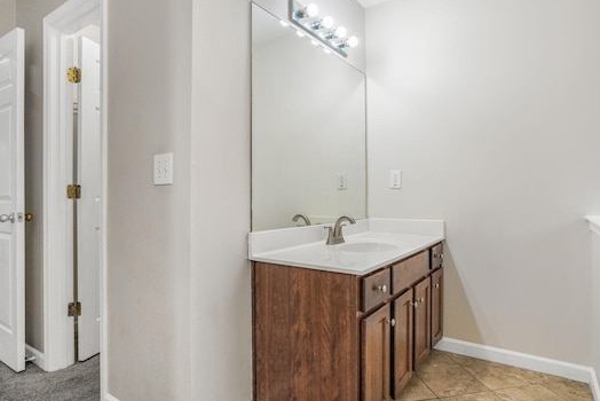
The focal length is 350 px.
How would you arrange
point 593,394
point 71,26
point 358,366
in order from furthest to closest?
1. point 71,26
2. point 593,394
3. point 358,366

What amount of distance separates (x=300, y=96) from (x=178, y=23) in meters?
0.80

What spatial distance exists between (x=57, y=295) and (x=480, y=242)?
8.62ft

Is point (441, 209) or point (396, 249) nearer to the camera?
point (396, 249)

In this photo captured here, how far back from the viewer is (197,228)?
1387 millimetres

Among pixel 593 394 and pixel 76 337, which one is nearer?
pixel 593 394

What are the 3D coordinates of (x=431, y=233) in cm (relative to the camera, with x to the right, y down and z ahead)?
(90, 22, 232)

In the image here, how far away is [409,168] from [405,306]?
1.10m

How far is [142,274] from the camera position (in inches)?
61.8

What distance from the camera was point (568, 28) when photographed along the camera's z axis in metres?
1.91

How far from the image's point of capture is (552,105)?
1.94 metres

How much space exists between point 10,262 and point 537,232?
3.18 m

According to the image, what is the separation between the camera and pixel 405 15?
97.1 inches

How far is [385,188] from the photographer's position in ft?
8.35

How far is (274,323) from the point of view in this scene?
5.05 ft

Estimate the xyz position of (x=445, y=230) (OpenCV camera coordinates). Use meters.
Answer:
(0.99, 0.21, 2.29)

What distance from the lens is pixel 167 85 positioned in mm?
1484

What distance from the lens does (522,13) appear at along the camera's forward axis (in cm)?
204

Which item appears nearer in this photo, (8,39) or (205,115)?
(205,115)

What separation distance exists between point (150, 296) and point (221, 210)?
0.49 m

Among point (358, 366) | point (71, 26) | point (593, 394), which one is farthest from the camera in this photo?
point (71, 26)

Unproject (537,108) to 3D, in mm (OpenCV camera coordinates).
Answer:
(1401, -541, 1987)

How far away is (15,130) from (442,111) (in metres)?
2.65
